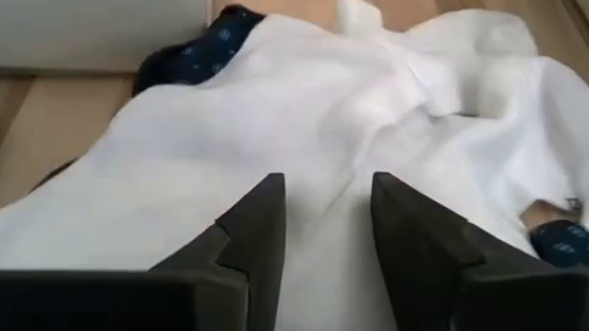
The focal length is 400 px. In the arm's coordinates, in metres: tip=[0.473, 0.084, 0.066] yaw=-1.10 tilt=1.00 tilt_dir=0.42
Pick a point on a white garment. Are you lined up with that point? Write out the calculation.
White garment: at (296, 163)
Going straight down, the gripper lands at: (320, 199)
Gap right in the image ~ -0.007 m
Gap up in the image ~ 0.013 m
Image right, in the arm's axes = (cos(yaw), sin(yaw)) = (cos(-1.10), sin(-1.10)) = (0.454, -0.891)
Image up, in the arm's axes = (-sin(yaw), cos(yaw)) = (0.891, 0.454)
Move = gap right * image right + gap up * image up = -0.007 * (0.454, -0.891) + 0.013 * (0.891, 0.454) = (0.008, 0.012) m
Target = tip + move = (0.473, 0.084) + (0.008, 0.012) = (0.481, 0.096) m
Length of the move = sqrt(0.008**2 + 0.012**2) = 0.014 m
Lined up (within 0.02 m)? 0.014 < 0.02, so yes
